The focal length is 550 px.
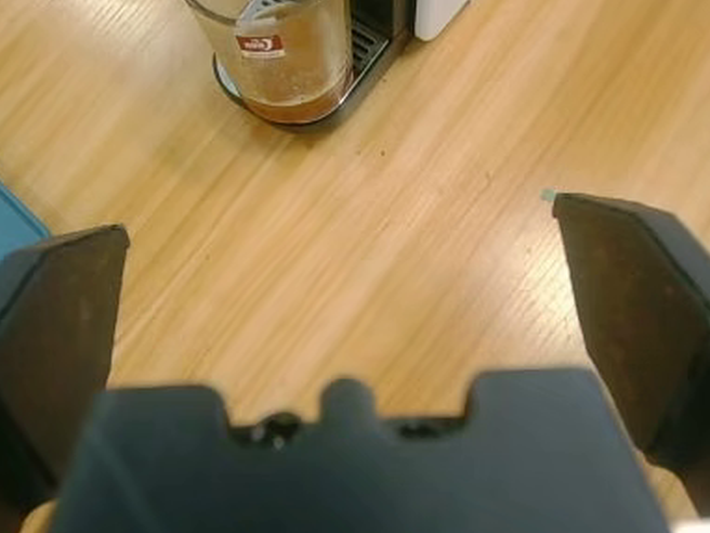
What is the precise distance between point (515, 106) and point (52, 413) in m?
0.293

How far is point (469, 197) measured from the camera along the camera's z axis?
0.998 feet

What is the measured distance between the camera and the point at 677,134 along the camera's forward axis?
0.306 metres

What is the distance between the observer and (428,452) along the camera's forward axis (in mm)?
51

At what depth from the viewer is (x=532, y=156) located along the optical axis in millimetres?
308

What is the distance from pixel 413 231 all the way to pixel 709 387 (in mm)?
227

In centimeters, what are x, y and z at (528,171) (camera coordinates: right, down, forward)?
(9.6, -5.2, 30.6)

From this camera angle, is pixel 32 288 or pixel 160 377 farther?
pixel 160 377

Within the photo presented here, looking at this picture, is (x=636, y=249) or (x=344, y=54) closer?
(x=636, y=249)

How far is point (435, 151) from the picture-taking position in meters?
0.312

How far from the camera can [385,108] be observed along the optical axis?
321 mm

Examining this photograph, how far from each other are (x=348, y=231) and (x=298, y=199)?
0.034 metres

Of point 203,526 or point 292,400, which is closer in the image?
point 203,526

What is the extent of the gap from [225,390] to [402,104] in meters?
0.188

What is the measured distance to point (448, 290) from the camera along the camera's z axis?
292 millimetres

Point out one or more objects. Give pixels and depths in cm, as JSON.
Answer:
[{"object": "coffee", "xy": [289, 106], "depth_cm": 27.7}]

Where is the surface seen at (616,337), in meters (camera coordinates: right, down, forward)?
(0.046, 0.012, 0.098)

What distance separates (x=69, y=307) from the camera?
3.73 inches
